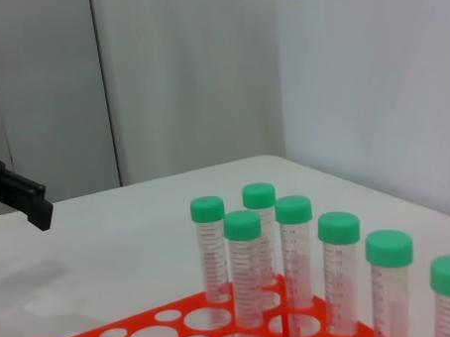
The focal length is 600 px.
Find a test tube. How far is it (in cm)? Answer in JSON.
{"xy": [260, 195], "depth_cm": 37.6}
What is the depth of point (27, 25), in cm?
180.2
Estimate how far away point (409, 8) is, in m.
0.622
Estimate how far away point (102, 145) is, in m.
1.951
